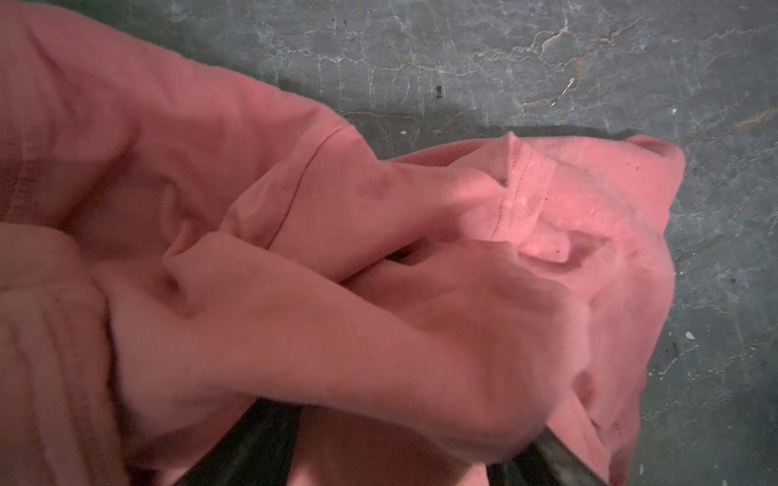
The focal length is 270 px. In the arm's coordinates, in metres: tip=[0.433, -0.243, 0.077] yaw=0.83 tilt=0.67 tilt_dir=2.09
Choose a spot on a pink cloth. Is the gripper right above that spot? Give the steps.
Pink cloth: pixel (206, 215)
Spot straight below the gripper: (360, 350)
Offset right in the picture ≈ -0.076 m
Offset up in the picture ≈ 0.066 m
Picture right, in the arm's axes = (cos(yaw), sin(yaw)) = (cos(0.83), sin(0.83)) = (0.675, 0.738)
Picture up, in the arm's axes = (-sin(yaw), cos(yaw)) = (-0.738, 0.675)
Move = offset right · picture right + offset up · picture up = -0.076 · (0.675, 0.738) + 0.066 · (-0.738, 0.675) = (-0.100, -0.012) m
Target = tip + move = (0.433, -0.243) + (-0.100, -0.012) = (0.333, -0.255) m
Distance to move = √((-0.100)² + (-0.012)²) = 0.101 m
Lined up (within 0.02 m)? 0.101 ≥ 0.02, so no
